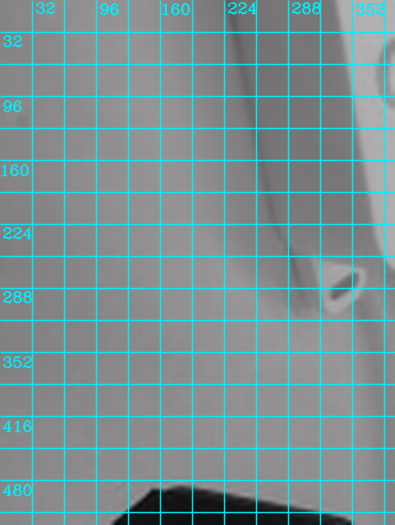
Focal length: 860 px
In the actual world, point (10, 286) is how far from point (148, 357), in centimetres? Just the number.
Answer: 3.7
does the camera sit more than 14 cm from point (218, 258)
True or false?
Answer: true
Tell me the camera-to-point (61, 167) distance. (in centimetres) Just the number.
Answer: 16.5
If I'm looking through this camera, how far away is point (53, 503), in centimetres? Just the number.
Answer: 17.9
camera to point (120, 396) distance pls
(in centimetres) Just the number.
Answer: 18.5
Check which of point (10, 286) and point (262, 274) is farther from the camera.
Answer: point (262, 274)
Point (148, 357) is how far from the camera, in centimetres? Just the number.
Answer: 18.7
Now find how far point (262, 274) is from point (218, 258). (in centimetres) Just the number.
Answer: 1.5
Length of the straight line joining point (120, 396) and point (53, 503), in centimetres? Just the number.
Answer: 2.3
